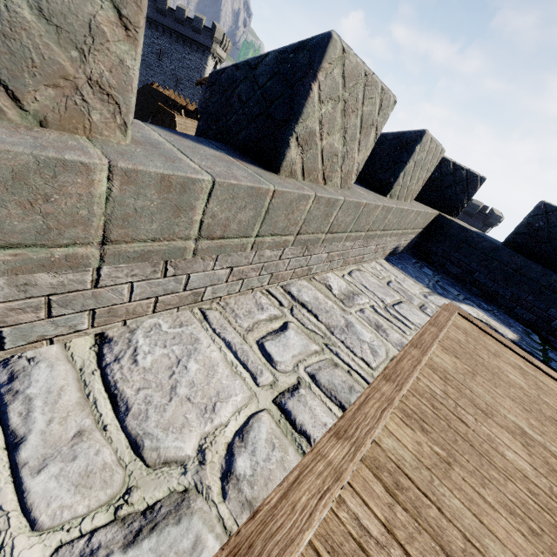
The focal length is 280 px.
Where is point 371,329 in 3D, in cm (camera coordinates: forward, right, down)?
(294, 98, 54)

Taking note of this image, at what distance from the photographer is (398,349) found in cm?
282

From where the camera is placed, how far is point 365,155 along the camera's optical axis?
3.04m

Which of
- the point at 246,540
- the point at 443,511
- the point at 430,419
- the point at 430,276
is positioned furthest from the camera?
the point at 430,276

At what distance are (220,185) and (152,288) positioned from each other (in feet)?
2.49

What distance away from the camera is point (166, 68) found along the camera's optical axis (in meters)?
43.3

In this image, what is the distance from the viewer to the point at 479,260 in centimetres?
570

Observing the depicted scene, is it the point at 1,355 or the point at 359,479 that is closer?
the point at 1,355

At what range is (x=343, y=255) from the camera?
12.0ft

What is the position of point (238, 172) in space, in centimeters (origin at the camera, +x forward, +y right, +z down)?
(185, -26, -70)

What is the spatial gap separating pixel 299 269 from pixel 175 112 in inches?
1011

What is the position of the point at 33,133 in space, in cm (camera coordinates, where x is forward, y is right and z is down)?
(107, -94, -55)

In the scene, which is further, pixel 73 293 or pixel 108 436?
pixel 73 293

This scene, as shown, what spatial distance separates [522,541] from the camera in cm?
164

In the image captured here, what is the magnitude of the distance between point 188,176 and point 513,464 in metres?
3.07

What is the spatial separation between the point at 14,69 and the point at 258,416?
1.87 m

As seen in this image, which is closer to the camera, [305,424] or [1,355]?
[1,355]

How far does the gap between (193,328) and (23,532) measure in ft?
3.87

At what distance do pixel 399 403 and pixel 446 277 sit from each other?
15.4 ft

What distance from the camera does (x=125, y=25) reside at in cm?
113

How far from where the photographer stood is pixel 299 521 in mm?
1249

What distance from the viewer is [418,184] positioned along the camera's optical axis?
4832mm

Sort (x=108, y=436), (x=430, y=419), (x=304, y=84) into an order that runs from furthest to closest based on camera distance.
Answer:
1. (x=430, y=419)
2. (x=304, y=84)
3. (x=108, y=436)
